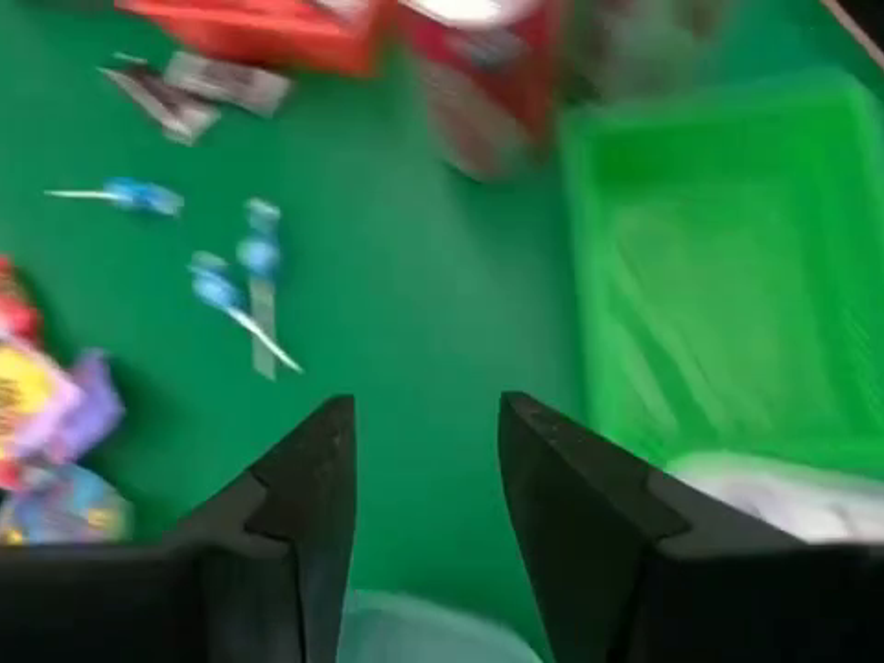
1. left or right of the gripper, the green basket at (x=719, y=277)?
Easy: right.
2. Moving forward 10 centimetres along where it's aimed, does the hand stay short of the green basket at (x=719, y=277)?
Yes
